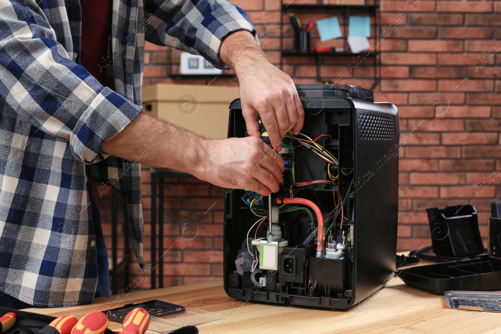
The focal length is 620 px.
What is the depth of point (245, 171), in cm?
87.4
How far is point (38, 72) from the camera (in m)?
0.847
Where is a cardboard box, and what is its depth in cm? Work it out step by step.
Pixel: (191, 106)
Edge pixels: (142, 97), (228, 112)
Apparent size = sqrt((228 - 142)**2 + (112 - 97)**2) = 87 px
Real size ~ 26.9 cm
Distance = focal length * real size / apparent size = 620 * 26.9 / 87 = 191.7 cm
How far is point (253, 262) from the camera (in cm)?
94.6
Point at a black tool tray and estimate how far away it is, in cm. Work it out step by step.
Pixel: (146, 305)
Edge pixels: (102, 312), (184, 306)
Apparent size = sqrt((184 - 102)**2 + (312 - 306)**2) = 82 px
Real size ~ 11.6 cm
Distance = focal length * real size / apparent size = 620 * 11.6 / 82 = 87.7 cm
